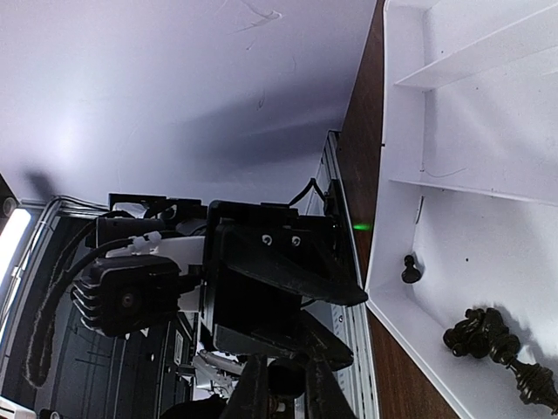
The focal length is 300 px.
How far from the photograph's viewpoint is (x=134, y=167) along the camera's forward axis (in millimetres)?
615

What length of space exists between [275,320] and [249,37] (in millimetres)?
412

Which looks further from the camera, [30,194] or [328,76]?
[30,194]

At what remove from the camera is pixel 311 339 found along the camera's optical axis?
15.7 cm

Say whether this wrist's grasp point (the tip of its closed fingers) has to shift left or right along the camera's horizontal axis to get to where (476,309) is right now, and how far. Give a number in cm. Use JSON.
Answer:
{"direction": "right", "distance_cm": 11.5}

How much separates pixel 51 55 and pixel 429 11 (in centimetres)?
60.3

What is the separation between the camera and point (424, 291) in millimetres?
214

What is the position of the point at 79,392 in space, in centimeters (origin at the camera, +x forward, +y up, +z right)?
(227.3, -203.3, -224.5)

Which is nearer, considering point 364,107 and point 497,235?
point 497,235

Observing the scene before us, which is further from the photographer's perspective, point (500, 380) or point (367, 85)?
point (367, 85)

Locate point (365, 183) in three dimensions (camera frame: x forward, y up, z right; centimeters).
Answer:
(37.2, 3.1, 10.6)

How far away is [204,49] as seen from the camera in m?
0.42

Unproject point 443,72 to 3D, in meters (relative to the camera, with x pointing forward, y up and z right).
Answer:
(0.169, 0.093, 0.110)

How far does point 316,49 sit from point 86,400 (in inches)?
149.95

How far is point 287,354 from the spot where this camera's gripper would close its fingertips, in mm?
46

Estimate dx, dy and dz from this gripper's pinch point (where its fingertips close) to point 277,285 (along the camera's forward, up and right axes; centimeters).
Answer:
(4.5, 1.7, -0.4)

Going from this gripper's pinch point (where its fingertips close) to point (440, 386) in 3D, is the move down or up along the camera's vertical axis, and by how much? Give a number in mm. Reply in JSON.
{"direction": "down", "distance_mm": 41}

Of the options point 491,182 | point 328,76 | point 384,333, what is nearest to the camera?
point 491,182

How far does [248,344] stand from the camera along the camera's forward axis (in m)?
0.15

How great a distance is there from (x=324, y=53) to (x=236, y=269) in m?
0.40

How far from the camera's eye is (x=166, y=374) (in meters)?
3.71

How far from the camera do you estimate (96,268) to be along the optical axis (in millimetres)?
113

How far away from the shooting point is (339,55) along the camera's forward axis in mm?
430

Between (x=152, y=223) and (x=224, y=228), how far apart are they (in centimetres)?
10.0

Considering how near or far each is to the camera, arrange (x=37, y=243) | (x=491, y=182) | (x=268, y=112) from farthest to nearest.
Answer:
(x=37, y=243) → (x=268, y=112) → (x=491, y=182)

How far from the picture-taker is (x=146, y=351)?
360.2 cm

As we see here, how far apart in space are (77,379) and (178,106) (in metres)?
3.46
